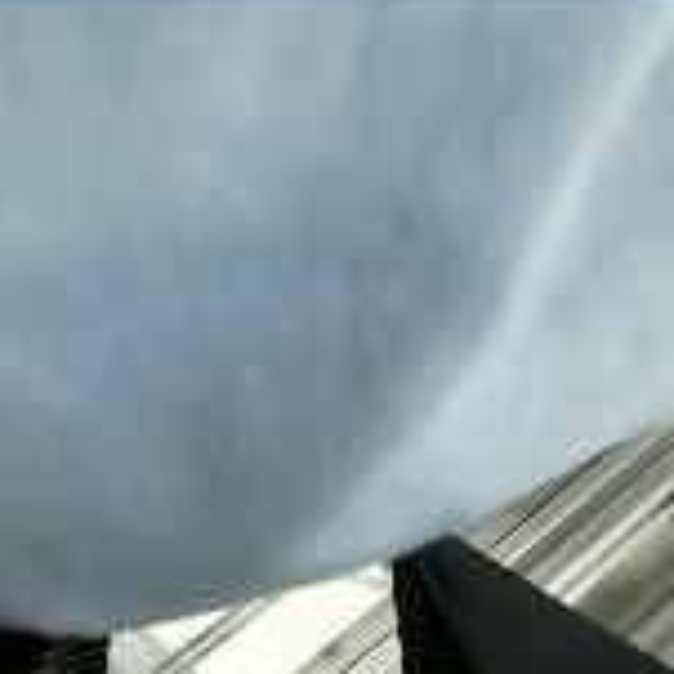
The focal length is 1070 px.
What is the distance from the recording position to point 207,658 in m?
0.226

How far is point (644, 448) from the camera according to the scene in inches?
12.76

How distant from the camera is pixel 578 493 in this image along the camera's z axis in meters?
0.313

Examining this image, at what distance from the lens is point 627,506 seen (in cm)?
31.9

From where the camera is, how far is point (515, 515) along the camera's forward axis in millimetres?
299

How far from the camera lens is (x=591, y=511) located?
0.313m

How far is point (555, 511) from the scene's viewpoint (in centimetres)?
30.8

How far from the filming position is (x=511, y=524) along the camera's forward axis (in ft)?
0.983

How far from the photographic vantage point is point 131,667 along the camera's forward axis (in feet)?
0.689

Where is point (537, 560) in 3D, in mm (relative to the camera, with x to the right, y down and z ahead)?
(56, 62, 302)
